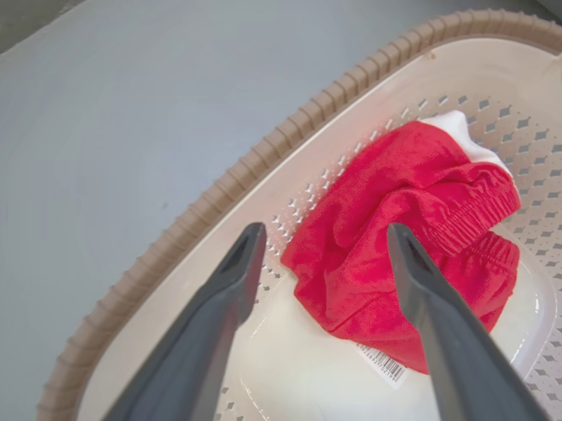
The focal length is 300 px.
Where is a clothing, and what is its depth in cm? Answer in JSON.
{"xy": [417, 207], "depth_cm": 15.2}
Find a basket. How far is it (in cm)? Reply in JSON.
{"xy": [292, 135], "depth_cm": 12.0}
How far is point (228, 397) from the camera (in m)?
0.214
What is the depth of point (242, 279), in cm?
8.1
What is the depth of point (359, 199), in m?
0.173
